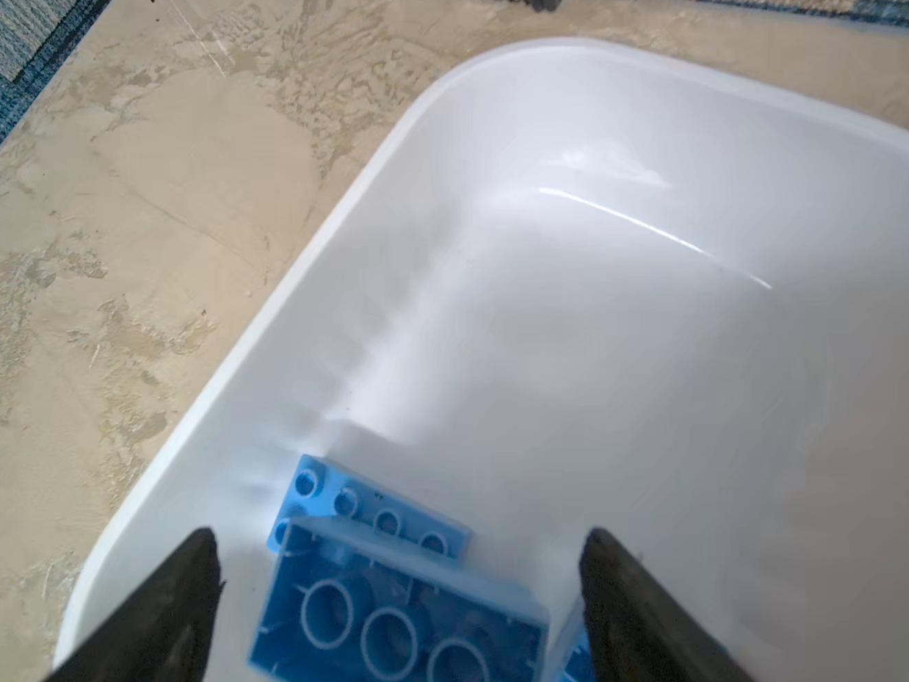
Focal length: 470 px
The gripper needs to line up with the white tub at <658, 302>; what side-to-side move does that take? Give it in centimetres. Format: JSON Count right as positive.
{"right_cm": 9.9}
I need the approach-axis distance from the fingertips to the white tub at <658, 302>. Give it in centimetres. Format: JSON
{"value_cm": 9.3}
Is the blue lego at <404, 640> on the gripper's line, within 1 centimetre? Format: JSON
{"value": false}
